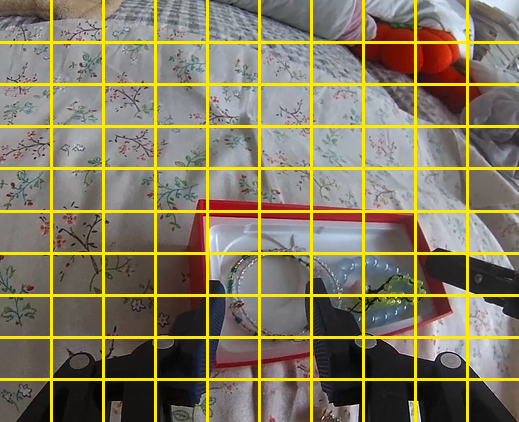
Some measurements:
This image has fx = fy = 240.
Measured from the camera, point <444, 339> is 222 mm away.
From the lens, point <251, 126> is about 319 mm away.
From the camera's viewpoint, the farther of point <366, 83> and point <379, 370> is point <366, 83>.
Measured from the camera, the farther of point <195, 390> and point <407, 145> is point <407, 145>.
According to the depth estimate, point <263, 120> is 345 mm from the camera.
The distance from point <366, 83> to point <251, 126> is 283 mm.
